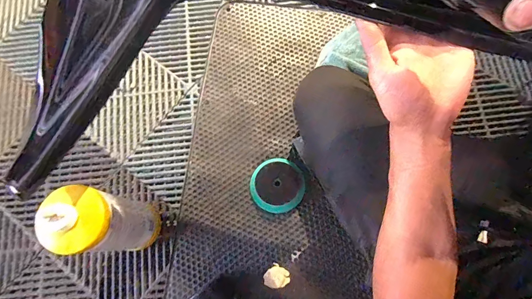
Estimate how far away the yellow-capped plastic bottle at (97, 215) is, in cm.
47.9
